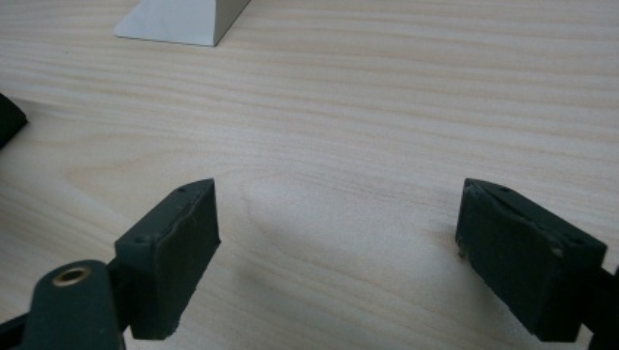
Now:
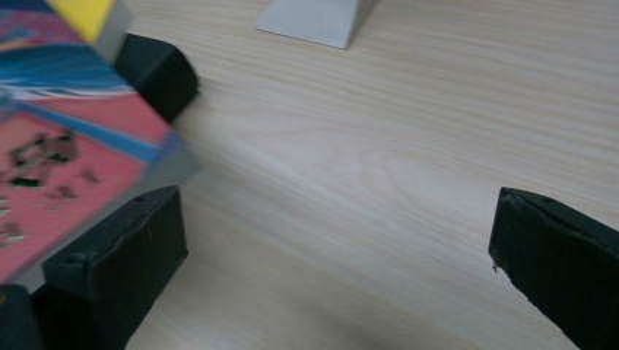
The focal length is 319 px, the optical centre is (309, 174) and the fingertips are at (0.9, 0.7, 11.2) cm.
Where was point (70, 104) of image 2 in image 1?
out of view
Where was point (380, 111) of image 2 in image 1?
[247, 118]
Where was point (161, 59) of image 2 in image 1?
out of view
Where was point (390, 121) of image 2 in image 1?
[259, 130]
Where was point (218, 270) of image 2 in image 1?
out of view
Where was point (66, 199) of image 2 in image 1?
out of view
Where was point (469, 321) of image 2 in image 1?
out of view
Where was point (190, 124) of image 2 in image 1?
[6, 167]
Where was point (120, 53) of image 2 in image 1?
out of view
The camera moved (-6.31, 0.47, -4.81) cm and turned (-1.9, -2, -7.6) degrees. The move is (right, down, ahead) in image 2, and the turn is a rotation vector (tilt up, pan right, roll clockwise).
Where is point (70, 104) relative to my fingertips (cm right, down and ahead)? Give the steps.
Same point in image 1: out of view, so can't triangulate
Depth by eye ≈ 12.5 cm
Right of the camera = (x - centre x) × depth / focal length = (70 - 309) × 12.5 / 319 = -9.4 cm
Down from the camera = (y - centre y) × depth / focal length = (104 - 174) × 12.5 / 319 = -2.7 cm
Offset = (right, down, depth) - fingertips = (-9.4, -2.7, 12.5) - (0.9, 0.7, 11.2) = (-10.3, -3.4, 1.3) cm
Would the fingertips close on that exact spot? no
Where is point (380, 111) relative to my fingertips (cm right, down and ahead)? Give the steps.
Same point in image 1: (247, 118)
Lens distortion: small
With the camera's turn undone = (247, 118) rotated by (1.9, 2, 7.6) degrees = (267, 100)
Disparity in x = 267 - 380 = -113 px
Pixels from centre = 267 - 309 = -42 px
Depth = (focal length × move right - pixels from centre × move ahead) / disparity = (319 × (-6.31) - (-42) × (-4.81)) / (-113) = (-2012.89 - 202.02) / (-113) = -2214.91 / (-113) = 19.6 cm
Right of the camera = (x - centre x) × depth / focal length = (380 - 309) × 19.6 / 319 = 4.4 cm
Down from the camera = (y - centre y) × depth / focal length = (111 - 174) × 19.6 / 319 = -3.9 cm
Offset = (right, down, depth) - fingertips = (4.4, -3.9, 19.6) - (0.9, 0.7, 11.2) = (3.5, -4.6, 8.4) cm
Would the fingertips close on that exact spot? no
